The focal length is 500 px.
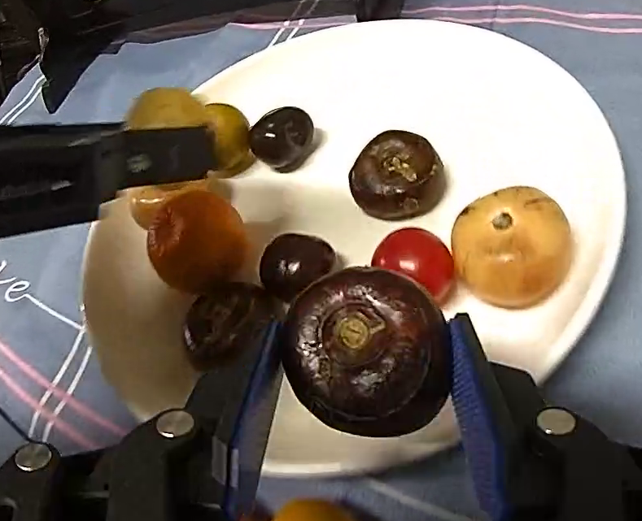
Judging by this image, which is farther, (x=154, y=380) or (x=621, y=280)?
(x=154, y=380)

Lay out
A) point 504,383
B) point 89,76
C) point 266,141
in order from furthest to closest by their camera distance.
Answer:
point 89,76
point 266,141
point 504,383

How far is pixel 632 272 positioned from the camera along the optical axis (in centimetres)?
17.0

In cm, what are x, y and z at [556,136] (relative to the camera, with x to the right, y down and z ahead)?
(10.5, -5.4, 20.1)

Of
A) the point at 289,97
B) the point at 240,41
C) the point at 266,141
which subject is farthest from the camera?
the point at 240,41

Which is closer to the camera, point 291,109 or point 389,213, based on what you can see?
point 389,213

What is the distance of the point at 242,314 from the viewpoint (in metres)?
0.195

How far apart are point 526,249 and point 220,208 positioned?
0.420 feet

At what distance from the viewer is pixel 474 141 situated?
0.231 meters

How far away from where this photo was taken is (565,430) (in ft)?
0.233

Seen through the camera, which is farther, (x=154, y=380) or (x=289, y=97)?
(x=289, y=97)

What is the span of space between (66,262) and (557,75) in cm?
30.3

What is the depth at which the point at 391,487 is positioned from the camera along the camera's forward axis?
0.166 metres

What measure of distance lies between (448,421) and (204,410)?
0.088 meters

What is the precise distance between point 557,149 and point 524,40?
0.107 meters

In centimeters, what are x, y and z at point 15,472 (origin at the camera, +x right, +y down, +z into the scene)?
(-4.9, 3.5, 6.3)

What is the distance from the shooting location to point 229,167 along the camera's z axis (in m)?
0.268

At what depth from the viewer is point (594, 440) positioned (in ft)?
0.222

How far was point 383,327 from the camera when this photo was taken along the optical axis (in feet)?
0.352

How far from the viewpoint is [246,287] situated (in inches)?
8.01

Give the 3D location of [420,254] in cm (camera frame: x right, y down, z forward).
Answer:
(3.6, -0.2, 18.1)

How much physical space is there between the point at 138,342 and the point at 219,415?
0.149m

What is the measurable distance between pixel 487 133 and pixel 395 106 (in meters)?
0.058
